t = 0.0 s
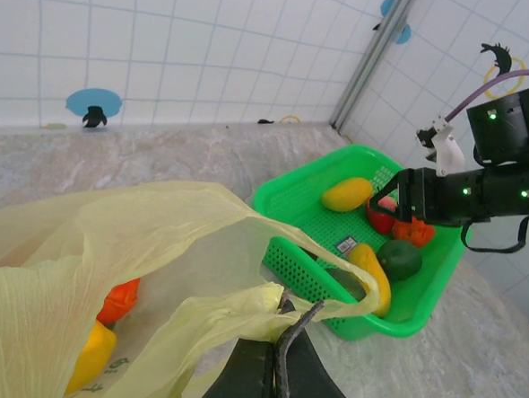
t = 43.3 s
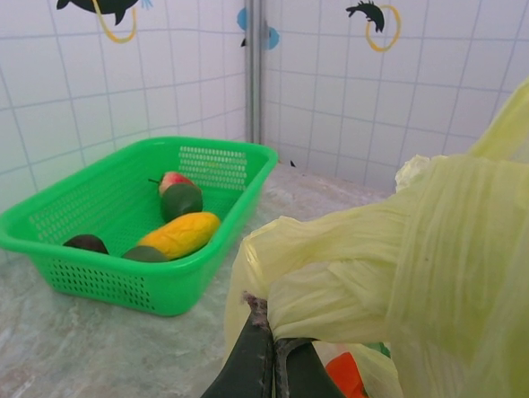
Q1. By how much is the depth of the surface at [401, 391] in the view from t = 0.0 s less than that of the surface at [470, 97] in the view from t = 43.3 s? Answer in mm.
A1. 187 mm.

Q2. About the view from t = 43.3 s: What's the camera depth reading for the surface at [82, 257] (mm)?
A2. 338 mm.

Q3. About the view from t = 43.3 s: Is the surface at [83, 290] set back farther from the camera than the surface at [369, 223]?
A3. Yes.

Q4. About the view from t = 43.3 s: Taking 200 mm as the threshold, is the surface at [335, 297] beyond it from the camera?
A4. No.

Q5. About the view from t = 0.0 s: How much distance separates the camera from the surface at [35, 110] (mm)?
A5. 571 mm.

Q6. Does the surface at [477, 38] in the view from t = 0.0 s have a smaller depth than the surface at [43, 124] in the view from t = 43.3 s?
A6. No.

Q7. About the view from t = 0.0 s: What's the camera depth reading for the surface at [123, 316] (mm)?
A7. 363 mm.

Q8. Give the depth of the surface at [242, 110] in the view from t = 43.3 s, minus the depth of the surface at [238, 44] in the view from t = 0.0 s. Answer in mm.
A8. 191 mm.

